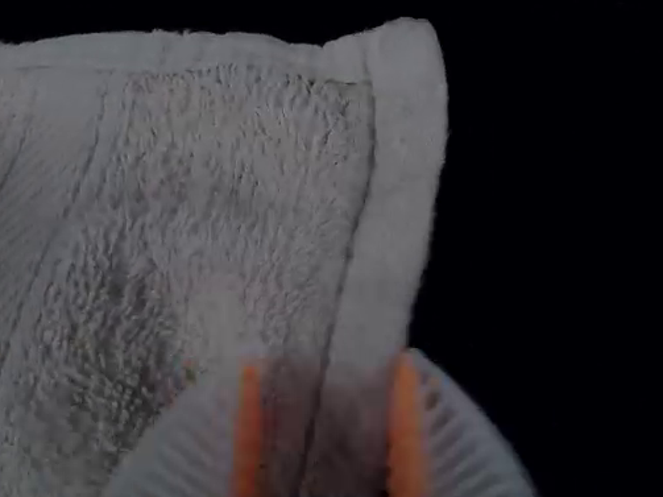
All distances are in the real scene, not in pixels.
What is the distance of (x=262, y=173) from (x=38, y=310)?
4.9 cm

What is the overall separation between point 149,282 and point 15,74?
0.06 metres

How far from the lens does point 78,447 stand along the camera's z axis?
0.12 metres

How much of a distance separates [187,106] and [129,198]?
0.02m

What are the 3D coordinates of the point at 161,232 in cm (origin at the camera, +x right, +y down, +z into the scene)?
(-3.1, -0.3, 13.2)

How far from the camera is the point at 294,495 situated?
0.12 m

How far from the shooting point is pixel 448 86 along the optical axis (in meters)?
0.13

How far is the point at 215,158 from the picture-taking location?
135mm

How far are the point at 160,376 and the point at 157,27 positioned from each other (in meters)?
0.07

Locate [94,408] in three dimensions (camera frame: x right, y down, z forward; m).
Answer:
(-0.042, 0.029, 0.122)

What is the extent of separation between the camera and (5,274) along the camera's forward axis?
0.423 ft

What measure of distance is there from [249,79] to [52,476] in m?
0.09

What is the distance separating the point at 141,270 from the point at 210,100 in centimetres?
3.6

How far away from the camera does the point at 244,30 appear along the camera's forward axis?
0.14 m

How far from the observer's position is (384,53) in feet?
0.44

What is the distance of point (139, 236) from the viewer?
0.13m

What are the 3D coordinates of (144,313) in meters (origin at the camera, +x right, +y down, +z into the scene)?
(-0.034, 0.012, 0.127)

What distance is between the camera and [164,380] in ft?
0.41
